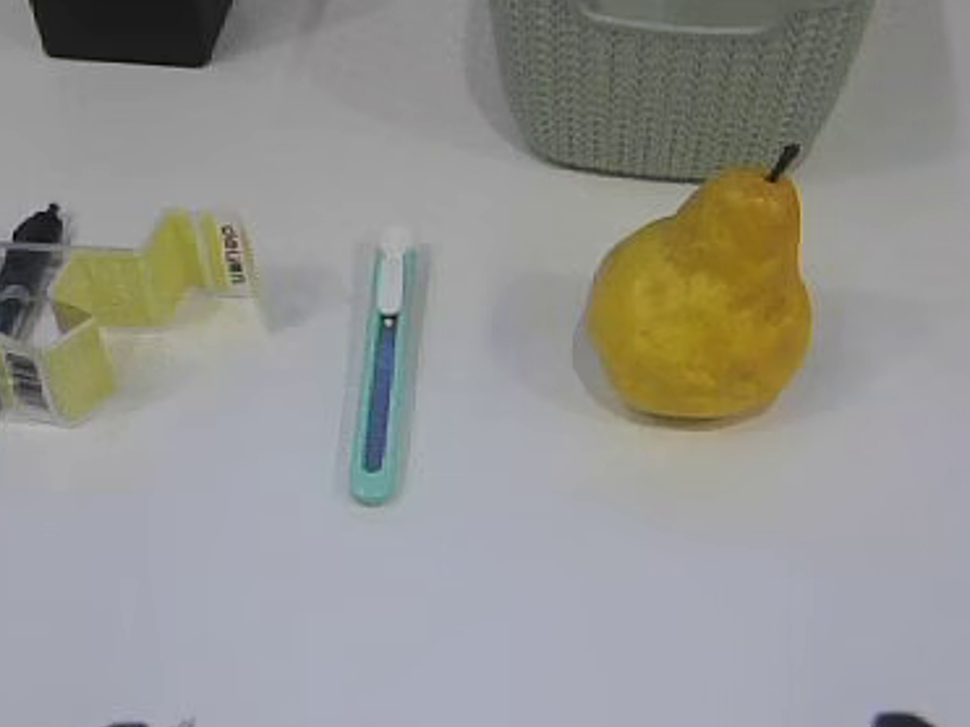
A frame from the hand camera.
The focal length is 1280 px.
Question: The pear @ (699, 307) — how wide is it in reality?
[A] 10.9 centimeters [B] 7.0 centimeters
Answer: B

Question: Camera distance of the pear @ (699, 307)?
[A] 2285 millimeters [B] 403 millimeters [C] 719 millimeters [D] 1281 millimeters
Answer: B

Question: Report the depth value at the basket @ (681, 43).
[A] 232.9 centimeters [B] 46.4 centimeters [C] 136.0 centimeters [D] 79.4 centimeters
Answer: B

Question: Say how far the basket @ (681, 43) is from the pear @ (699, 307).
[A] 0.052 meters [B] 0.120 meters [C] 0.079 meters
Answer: B

